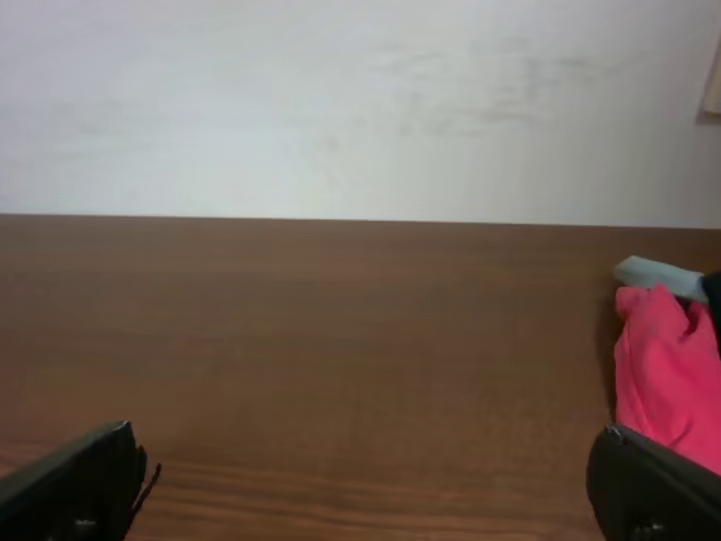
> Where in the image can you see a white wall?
column 338, row 104
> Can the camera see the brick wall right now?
No
